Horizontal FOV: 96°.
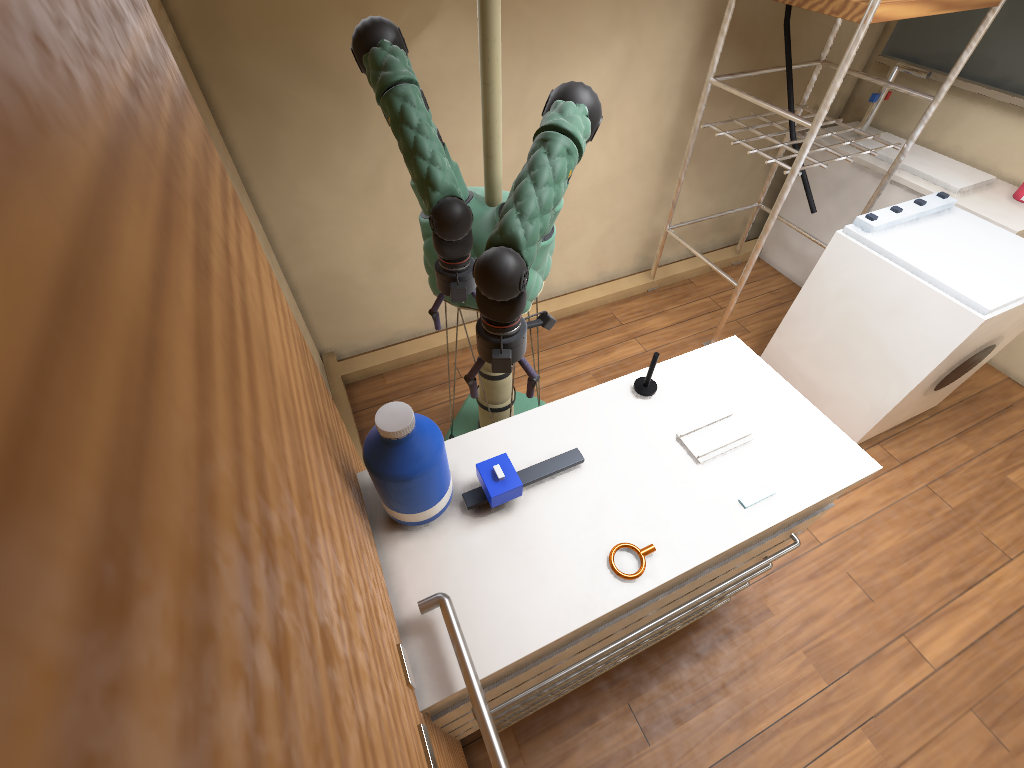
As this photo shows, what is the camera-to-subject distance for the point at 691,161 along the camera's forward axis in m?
2.779

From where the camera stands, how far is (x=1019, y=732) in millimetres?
1581

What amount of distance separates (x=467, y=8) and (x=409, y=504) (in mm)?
1884

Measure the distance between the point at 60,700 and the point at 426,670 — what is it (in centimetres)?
88.3

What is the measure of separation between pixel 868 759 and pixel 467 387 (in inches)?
85.41

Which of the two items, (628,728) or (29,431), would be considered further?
(628,728)

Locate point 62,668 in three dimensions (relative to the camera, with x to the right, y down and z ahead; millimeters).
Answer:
(-134, 85, 136)

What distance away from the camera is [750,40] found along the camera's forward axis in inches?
93.52

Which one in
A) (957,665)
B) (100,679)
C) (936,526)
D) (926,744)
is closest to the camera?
(100,679)

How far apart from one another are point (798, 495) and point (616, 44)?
6.856ft

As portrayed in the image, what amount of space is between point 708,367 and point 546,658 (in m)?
0.931

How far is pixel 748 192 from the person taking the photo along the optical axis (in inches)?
125.66

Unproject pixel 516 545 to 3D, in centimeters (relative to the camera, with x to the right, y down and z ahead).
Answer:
(1.0, 36.8, 104.3)

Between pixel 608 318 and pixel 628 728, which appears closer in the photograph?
pixel 628 728

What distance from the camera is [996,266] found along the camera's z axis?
1.848 m

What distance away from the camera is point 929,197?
2134 mm

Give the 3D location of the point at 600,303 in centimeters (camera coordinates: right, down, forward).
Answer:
(58.6, -53.3, 302.9)

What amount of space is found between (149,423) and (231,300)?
301 millimetres

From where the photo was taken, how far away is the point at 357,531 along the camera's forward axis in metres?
0.835

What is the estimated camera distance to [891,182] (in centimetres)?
250.2

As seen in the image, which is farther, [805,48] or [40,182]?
[805,48]

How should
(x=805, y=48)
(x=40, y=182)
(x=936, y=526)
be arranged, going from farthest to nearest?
1. (x=805, y=48)
2. (x=936, y=526)
3. (x=40, y=182)

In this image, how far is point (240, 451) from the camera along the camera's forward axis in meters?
0.356
